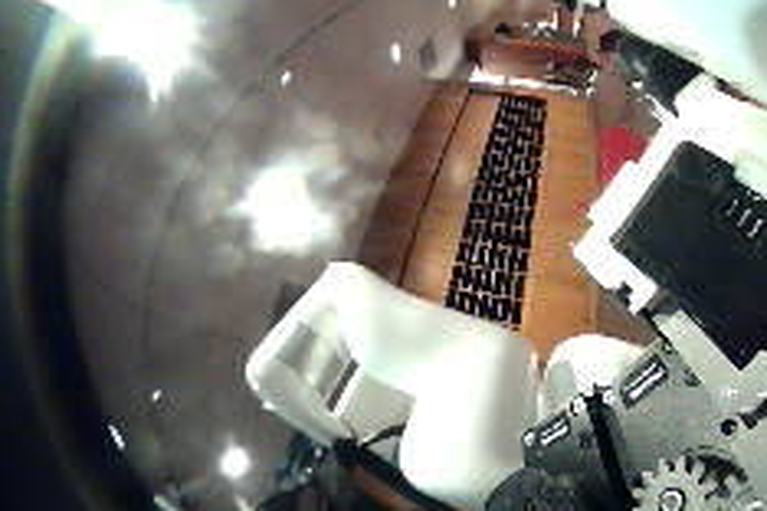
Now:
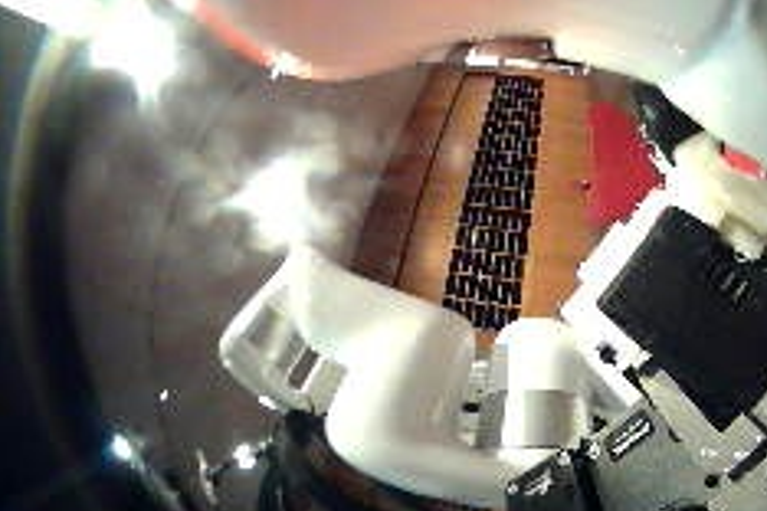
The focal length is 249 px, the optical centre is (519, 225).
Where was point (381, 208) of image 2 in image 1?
[384, 214]
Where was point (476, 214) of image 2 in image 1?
[478, 230]
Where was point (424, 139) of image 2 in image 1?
[427, 153]
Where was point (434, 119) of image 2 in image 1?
[438, 134]
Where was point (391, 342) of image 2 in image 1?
[470, 363]
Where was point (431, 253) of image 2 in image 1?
[431, 269]
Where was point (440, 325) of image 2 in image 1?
[512, 344]
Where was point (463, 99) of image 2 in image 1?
[467, 116]
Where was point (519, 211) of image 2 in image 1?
[521, 228]
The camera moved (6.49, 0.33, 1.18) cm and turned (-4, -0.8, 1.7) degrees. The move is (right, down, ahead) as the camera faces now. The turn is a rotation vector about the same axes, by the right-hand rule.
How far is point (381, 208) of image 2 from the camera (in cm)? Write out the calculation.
In image 1: (384, 214)
Lens distortion: too large to triangulate
Depth by eye ≈ 307.7 cm
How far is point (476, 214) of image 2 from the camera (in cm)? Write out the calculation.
In image 1: (478, 230)
Lens distortion: small
Corrected for the turn = (478, 230) rotated by (4, 0.8, -1.7) degrees = (481, 214)
Shift in x = 481 − 476 = 5 px, too small to triangulate
Depth by eye ≈ 309.3 cm
